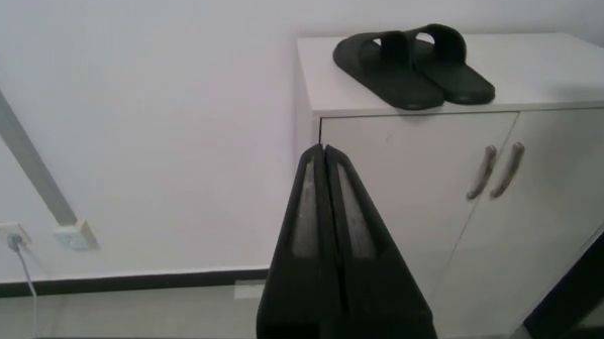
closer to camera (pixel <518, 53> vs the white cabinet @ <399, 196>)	The white cabinet @ <399, 196>
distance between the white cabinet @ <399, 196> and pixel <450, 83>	155 millimeters
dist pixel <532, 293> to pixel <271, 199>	574 millimeters
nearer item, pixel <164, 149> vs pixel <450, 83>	Pixel <450, 83>
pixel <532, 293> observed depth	650 millimeters
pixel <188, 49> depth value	558 millimeters
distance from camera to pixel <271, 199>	771 millimeters
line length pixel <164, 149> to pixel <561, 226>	725 millimeters
